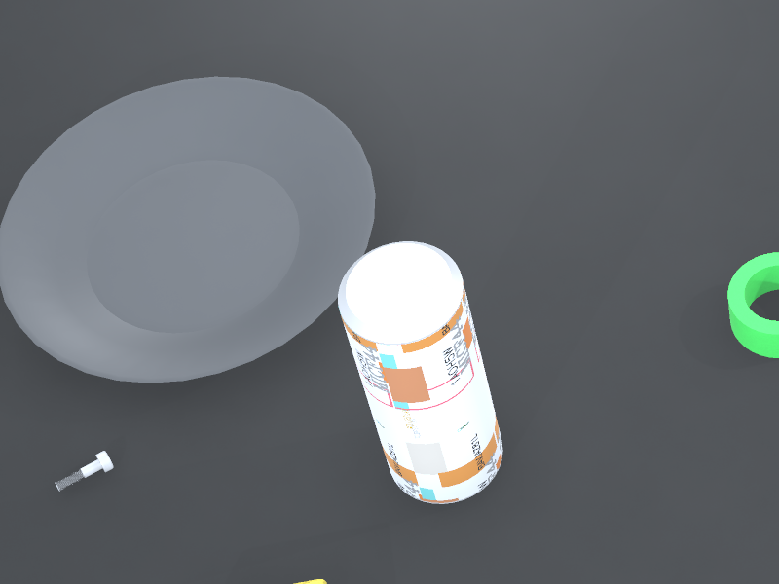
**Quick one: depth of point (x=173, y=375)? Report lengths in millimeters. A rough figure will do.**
1134 millimeters.

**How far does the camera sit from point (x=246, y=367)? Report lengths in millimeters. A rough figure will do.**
1156 millimeters.

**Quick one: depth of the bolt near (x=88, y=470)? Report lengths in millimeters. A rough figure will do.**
1127 millimeters.

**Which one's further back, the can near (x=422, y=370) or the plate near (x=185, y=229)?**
The plate.

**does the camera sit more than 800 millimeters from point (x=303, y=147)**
Yes.

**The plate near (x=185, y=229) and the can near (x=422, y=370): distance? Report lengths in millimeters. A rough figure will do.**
246 millimeters.

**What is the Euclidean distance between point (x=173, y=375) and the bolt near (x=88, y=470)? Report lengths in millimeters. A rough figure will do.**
60 millimeters.

